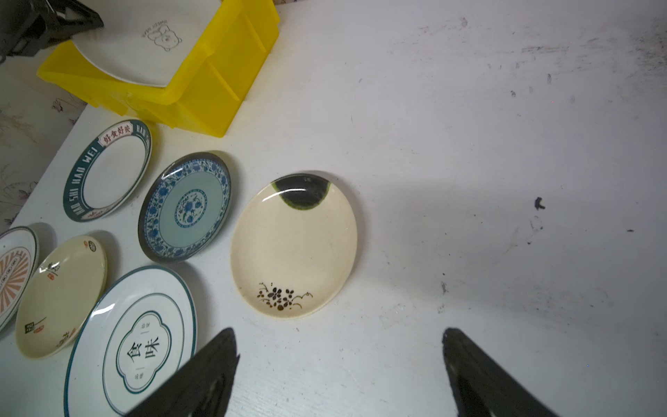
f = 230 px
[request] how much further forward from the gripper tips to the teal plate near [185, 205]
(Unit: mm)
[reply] about 240 mm
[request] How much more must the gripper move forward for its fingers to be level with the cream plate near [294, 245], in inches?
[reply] about 6.4 in
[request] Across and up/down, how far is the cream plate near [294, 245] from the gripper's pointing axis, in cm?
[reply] left 4.8 cm, down 7.2 cm
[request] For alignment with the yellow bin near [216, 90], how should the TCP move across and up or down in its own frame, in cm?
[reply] left 16.7 cm, up 7.6 cm
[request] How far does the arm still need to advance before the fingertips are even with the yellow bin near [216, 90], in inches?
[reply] about 11.9 in
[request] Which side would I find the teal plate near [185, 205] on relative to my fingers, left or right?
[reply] left
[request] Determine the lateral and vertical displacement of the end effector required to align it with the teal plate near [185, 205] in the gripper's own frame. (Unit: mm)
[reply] left 215 mm, down 62 mm
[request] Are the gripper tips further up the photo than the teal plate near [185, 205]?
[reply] no
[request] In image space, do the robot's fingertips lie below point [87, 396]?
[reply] no
